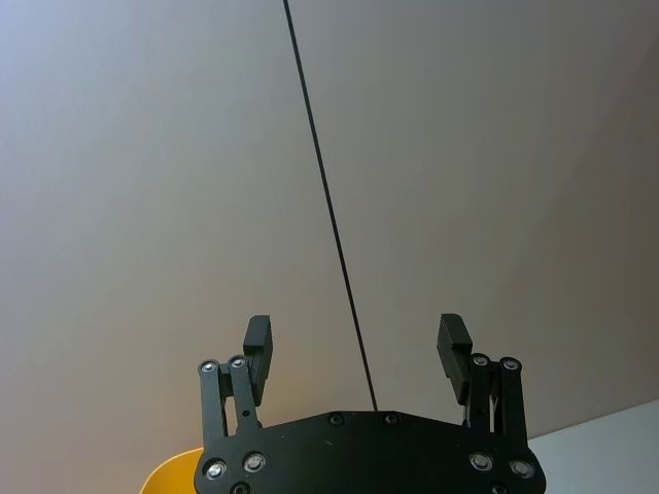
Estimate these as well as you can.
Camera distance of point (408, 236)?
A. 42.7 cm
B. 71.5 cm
A
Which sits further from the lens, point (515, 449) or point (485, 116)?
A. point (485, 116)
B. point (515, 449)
A
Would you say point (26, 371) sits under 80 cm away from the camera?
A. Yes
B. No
A
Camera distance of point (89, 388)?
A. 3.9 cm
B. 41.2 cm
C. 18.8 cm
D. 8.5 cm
B
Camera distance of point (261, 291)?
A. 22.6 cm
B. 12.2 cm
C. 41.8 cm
C
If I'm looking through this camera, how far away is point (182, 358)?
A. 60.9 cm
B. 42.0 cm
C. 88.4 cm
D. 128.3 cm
B
